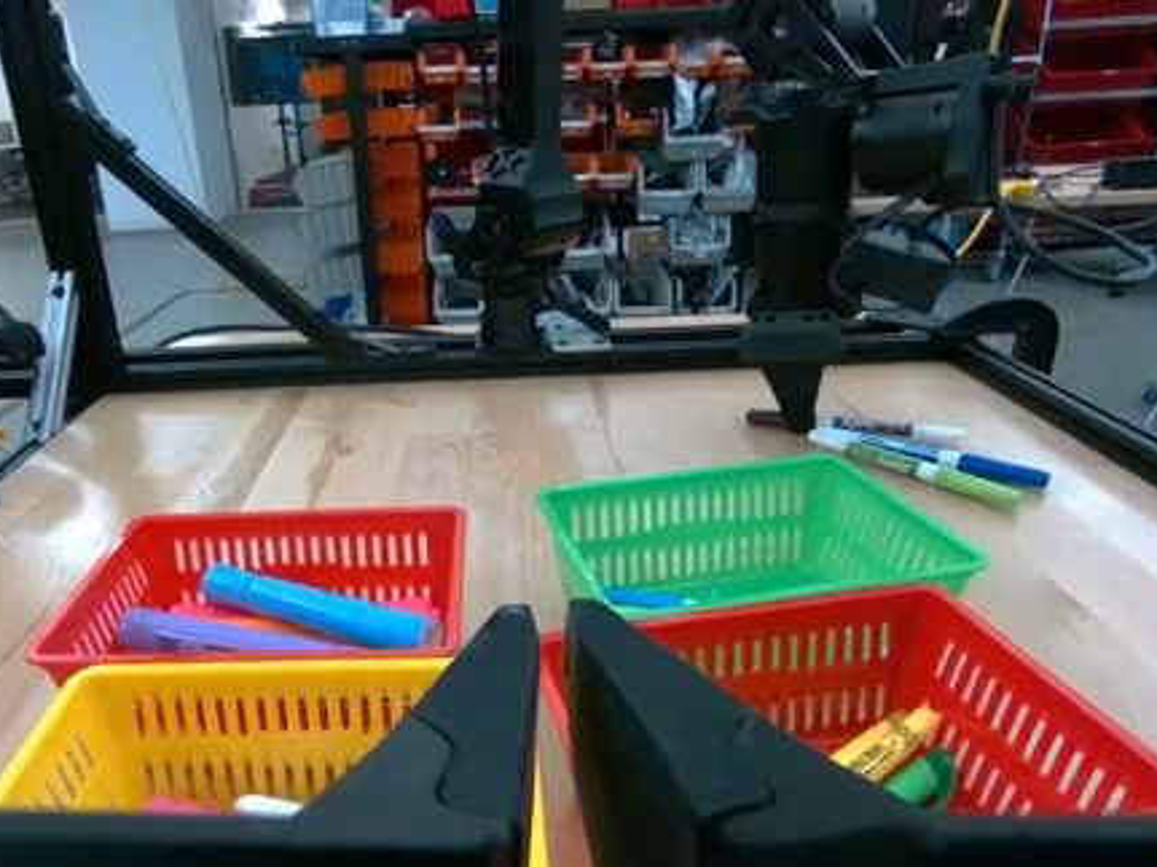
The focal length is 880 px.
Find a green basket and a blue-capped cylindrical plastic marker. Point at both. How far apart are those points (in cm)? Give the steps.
Green basket: pixel (785, 527), depth ~ 42.7 cm
Blue-capped cylindrical plastic marker: pixel (350, 618), depth ~ 35.8 cm
Offset across the image ~ 20.5 cm
Depth offset = 42.7 - 35.8 = 6.9 cm
Distance = sqrt(offset across the image**2 + depth offset**2) = sqrt(20.5**2 + 6.9**2) = 21.6 cm
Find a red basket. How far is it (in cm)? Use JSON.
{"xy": [844, 658], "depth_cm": 32.2}
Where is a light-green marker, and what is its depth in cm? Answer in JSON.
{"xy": [946, 479], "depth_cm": 50.3}
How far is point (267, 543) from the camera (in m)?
0.41
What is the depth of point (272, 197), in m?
3.99
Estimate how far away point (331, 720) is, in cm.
29.2
